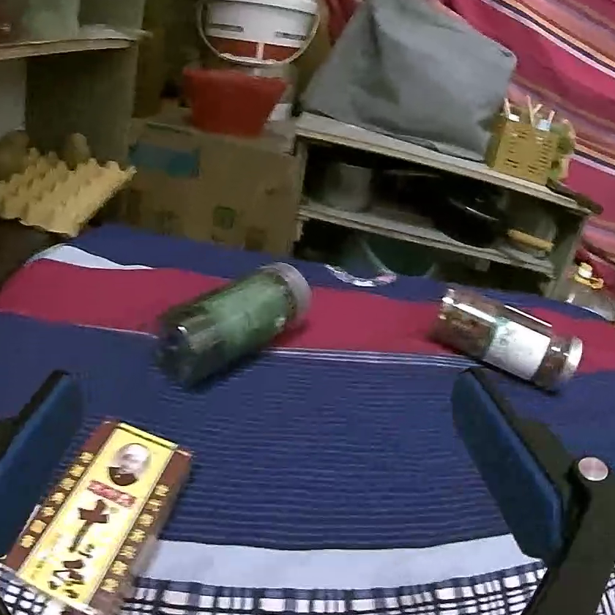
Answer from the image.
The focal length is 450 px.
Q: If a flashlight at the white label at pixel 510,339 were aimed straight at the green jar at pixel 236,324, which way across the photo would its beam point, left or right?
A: left
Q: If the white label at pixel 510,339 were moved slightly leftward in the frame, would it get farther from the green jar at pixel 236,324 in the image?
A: no
